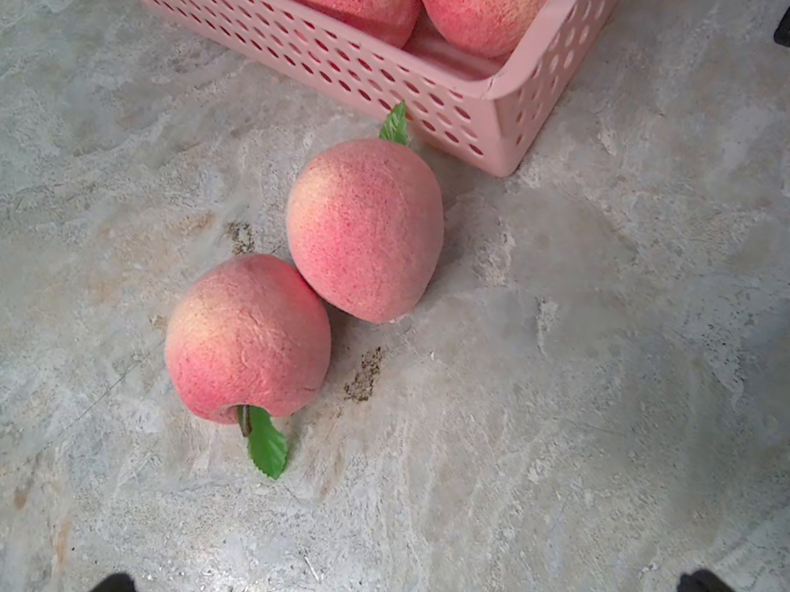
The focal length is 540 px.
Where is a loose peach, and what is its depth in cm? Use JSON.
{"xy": [367, 229], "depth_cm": 22.7}
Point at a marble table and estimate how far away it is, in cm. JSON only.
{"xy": [697, 358], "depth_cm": 23.0}
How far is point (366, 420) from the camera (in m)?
0.27
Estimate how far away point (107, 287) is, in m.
0.34
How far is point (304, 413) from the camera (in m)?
0.28
